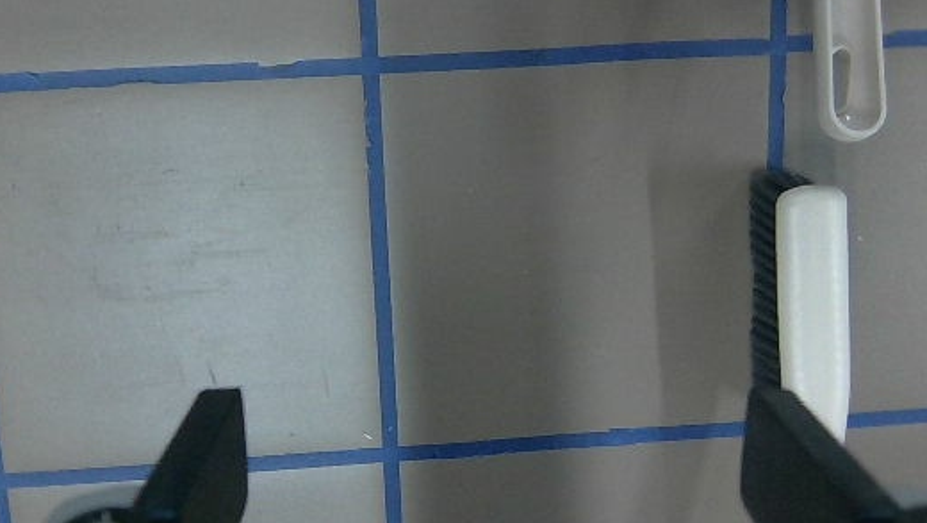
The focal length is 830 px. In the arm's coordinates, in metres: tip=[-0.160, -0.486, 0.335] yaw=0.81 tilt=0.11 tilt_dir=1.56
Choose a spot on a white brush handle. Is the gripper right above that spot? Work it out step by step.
White brush handle: at (813, 282)
Spot straight below the gripper: (422, 200)
Error right in the image ~ 0.209 m
Error up in the image ~ -0.043 m
Image right, in the arm's axes = (cos(yaw), sin(yaw)) = (cos(0.81), sin(0.81)) = (0.689, 0.724)
Image up, in the arm's axes = (-sin(yaw), cos(yaw)) = (-0.724, 0.689)
Move = error right * image right + error up * image up = 0.209 * (0.689, 0.724) + (-0.043) * (-0.724, 0.689) = (0.175, 0.122) m
New position = tip + move = (-0.160, -0.486) + (0.175, 0.122) = (0.015, -0.364) m
Distance to move = sqrt(0.175**2 + 0.122**2) = 0.213 m
Lined up (within 0.02 m)? 0.213 >= 0.02, so no
